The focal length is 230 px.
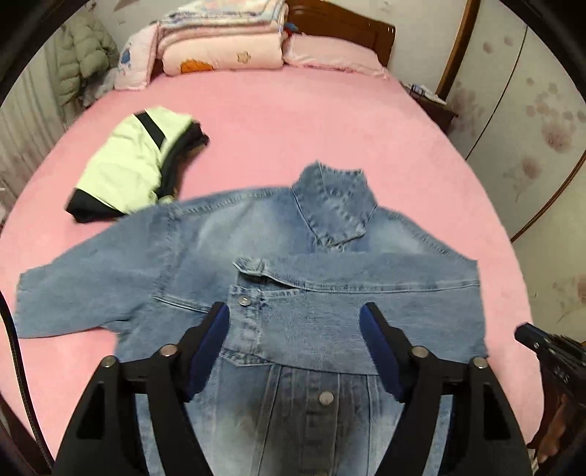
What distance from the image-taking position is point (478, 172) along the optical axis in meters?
1.05

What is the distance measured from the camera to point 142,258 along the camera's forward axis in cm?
28.9

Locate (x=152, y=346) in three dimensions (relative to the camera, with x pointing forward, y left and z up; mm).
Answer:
(222, 173, -121)

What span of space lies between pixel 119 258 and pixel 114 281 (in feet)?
0.14

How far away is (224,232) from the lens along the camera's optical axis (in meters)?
0.33

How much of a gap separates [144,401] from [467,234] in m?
0.65

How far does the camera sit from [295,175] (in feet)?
1.39

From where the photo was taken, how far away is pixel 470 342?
0.25m

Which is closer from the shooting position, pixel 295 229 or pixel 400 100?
pixel 295 229

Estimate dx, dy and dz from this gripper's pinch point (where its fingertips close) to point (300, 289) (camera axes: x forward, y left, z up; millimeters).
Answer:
(169, -11, -20)

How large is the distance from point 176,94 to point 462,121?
183.0 centimetres

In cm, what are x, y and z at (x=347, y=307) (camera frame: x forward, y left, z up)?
(28.8, -7.3, -7.9)

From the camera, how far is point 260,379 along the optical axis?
231 millimetres

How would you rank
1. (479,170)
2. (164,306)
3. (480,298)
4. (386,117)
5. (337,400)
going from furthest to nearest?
(479,170) > (386,117) > (480,298) > (164,306) > (337,400)

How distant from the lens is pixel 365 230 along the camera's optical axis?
35.6 centimetres

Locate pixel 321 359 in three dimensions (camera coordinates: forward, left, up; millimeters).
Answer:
(251, -36, -135)

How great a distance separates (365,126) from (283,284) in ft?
1.83

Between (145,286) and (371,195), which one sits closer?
(145,286)

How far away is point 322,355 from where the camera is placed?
255 millimetres

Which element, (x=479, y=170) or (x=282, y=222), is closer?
(x=282, y=222)

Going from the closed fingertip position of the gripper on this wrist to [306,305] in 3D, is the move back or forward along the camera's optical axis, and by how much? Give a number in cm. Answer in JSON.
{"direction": "forward", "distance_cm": 16.0}

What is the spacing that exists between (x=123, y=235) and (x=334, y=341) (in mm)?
361

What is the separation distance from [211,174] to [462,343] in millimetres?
535

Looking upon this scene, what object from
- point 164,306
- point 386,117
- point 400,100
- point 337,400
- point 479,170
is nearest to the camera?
point 337,400

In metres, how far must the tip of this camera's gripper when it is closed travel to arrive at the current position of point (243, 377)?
0.16

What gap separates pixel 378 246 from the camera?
0.35m

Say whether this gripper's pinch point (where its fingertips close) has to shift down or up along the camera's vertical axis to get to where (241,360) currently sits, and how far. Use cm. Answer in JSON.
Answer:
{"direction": "down", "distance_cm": 9.9}
